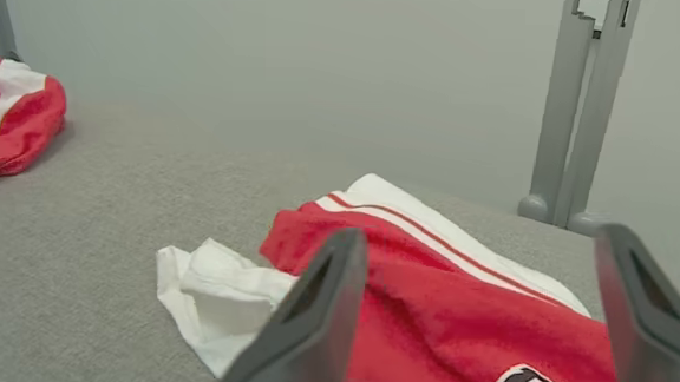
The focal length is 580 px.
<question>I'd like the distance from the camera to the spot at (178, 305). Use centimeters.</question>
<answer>31.6 cm</answer>
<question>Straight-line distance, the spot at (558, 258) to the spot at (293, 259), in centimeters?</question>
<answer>18.5 cm</answer>
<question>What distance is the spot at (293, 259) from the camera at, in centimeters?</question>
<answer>28.5 cm</answer>
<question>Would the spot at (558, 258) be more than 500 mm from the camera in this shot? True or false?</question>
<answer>false</answer>
